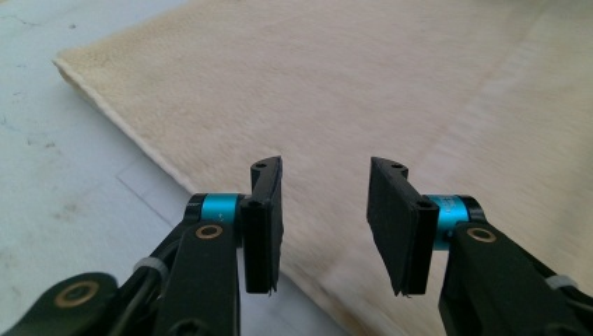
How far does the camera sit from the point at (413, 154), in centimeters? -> Around 18.5 centimeters.
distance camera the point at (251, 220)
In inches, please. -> That's 2.9 inches.
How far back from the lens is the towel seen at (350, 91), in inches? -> That's 8.6 inches.
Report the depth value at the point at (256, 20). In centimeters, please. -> 27.4 centimeters or so.
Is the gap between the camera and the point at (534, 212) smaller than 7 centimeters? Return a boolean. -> false
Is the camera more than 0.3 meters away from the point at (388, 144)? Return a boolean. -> false
